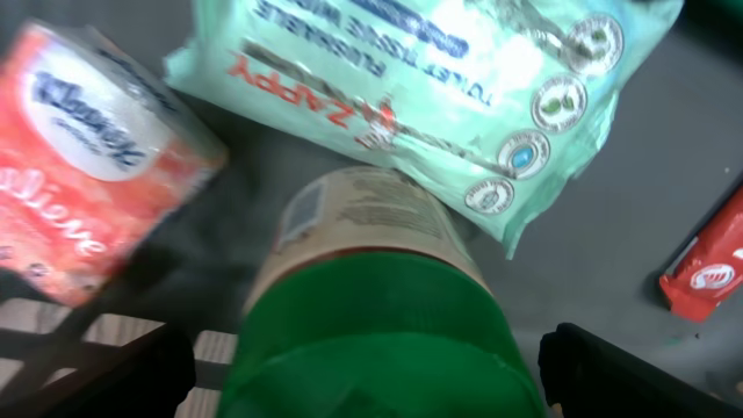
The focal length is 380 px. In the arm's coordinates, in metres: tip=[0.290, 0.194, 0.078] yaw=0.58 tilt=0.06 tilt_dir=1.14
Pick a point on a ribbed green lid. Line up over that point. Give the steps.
Ribbed green lid: pixel (377, 340)
Going straight down, the gripper lands at: (364, 236)
Error right in the picture ≈ 0.000 m
Error up in the picture ≈ 0.031 m, ignoring height (the point only appears below the landing spot because of the viewpoint)
Picture right, in the arm's axes = (cos(yaw), sin(yaw)) = (cos(0.58), sin(0.58)) = (0.836, 0.548)
Picture up, in the arm's axes = (-sin(yaw), cos(yaw)) = (-0.548, 0.836)
Move = error right × picture right + error up × picture up = 0.000 × (0.836, 0.548) + 0.031 × (-0.548, 0.836) = (-0.017, 0.026) m
Goal = tip + move = (0.290, 0.194) + (-0.017, 0.026) = (0.273, 0.220) m
Length of the move = √((-0.017)² + 0.026²) = 0.031 m
Lined up already (within 0.02 m)? 0.031 ≥ 0.02, so no
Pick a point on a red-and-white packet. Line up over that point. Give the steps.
Red-and-white packet: pixel (109, 152)
Going straight down, the gripper lands at: (364, 236)
Error right in the picture ≈ -0.072 m
Error up in the picture ≈ 0.041 m
Picture right, in the arm's axes = (cos(yaw), sin(yaw)) = (cos(0.58), sin(0.58)) = (0.836, 0.548)
Picture up, in the arm's axes = (-sin(yaw), cos(yaw)) = (-0.548, 0.836)
Move = error right × picture right + error up × picture up = -0.072 × (0.836, 0.548) + 0.041 × (-0.548, 0.836) = (-0.083, -0.005) m
Goal = tip + move = (0.290, 0.194) + (-0.083, -0.005) = (0.207, 0.189) m
Length of the move = √((-0.083)² + (-0.005)²) = 0.083 m
Lined up already (within 0.02 m)? 0.083 ≥ 0.02, so no
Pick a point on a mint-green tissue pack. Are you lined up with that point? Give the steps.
Mint-green tissue pack: pixel (457, 91)
Going straight down, the gripper lands at: (364, 236)
Error right in the picture ≈ 0.022 m
Error up in the picture ≈ 0.059 m
Picture right, in the arm's axes = (cos(yaw), sin(yaw)) = (cos(0.58), sin(0.58)) = (0.836, 0.548)
Picture up, in the arm's axes = (-sin(yaw), cos(yaw)) = (-0.548, 0.836)
Move = error right × picture right + error up × picture up = 0.022 × (0.836, 0.548) + 0.059 × (-0.548, 0.836) = (-0.014, 0.061) m
Goal = tip + move = (0.290, 0.194) + (-0.014, 0.061) = (0.276, 0.255) m
Length of the move = √((-0.014)² + 0.061²) = 0.063 m
Lined up (within 0.02 m)? 0.063 ≥ 0.02, so no
